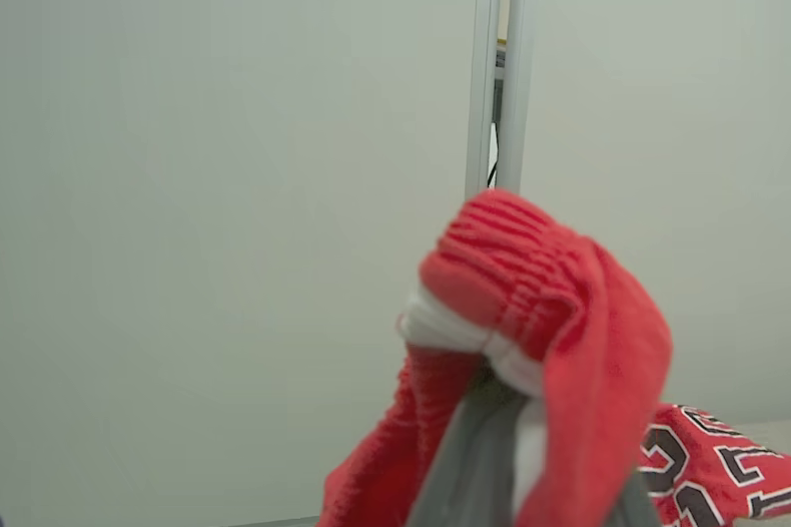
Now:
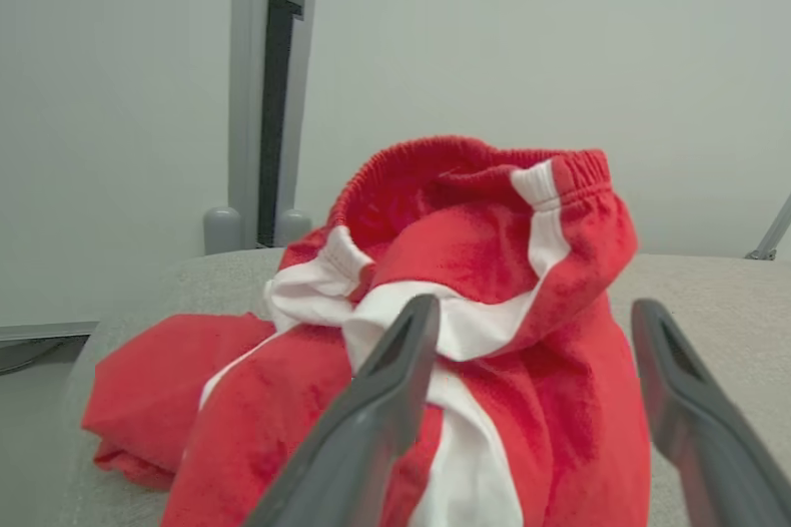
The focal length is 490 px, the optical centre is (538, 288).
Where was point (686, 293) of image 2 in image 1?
out of view
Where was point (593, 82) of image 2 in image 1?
[730, 271]
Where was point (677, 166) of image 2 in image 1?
out of view
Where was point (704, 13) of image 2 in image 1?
out of view
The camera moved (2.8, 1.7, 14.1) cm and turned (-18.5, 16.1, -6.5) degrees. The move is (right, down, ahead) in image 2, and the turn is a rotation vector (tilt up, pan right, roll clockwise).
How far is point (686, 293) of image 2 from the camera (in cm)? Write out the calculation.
Match in image 1: out of view, so can't triangulate
Depth by eye ≈ 43.5 cm
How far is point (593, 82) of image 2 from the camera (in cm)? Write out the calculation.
Match in image 1: (730, 271)
Lens distortion: small
With the camera's turn undone = (730, 271) rotated by (18.5, -16.1, 6.5) degrees = (599, 126)
Parallax in y = 126 - 82 = 44 px
Pixels from centre = 126 - 288 = -162 px
Depth = (focal length × move down - pixels from centre × move ahead) / parallax = (490 × 1.7 - (-162) × 14.1) / 44 = (833 - (-2284.2)) / 44 = 3117.2 / 44 = 70.8 cm
